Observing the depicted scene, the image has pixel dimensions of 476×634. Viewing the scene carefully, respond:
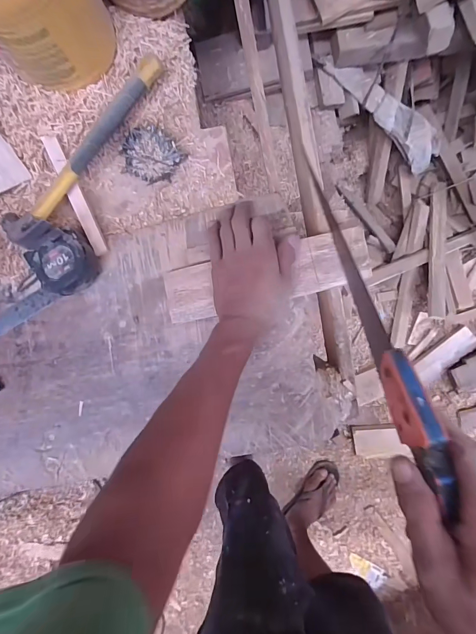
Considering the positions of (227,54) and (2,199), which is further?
(227,54)

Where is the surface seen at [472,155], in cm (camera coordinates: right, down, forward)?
(70.6, -48.9, 104.6)

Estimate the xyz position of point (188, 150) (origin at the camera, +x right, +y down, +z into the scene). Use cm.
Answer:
(-7.6, -25.4, 52.8)

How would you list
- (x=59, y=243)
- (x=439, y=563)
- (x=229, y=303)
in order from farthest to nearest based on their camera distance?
(x=59, y=243)
(x=229, y=303)
(x=439, y=563)

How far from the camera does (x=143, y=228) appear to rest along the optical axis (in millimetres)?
521

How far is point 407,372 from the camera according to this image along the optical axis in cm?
27.5

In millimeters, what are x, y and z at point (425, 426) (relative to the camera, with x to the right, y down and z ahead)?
(139, 81, 257)

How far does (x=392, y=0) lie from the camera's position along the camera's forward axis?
0.673 metres

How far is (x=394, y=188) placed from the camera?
43.43 inches

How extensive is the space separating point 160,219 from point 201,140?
0.455ft

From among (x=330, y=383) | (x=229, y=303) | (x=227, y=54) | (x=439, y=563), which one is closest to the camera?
(x=439, y=563)

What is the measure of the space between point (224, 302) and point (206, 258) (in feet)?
0.263

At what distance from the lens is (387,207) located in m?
1.094

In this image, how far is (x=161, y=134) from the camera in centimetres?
50.0

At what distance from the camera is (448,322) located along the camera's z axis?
1.046 meters

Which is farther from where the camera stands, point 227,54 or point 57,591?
point 227,54

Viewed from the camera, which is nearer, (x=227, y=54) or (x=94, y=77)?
(x=94, y=77)

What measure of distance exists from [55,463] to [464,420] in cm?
114.4

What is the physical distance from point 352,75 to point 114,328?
80.3cm

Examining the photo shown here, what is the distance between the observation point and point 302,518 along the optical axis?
1.125m

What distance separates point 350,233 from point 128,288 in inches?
12.58

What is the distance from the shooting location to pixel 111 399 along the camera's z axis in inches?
20.07

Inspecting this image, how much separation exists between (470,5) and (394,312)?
69.8 centimetres
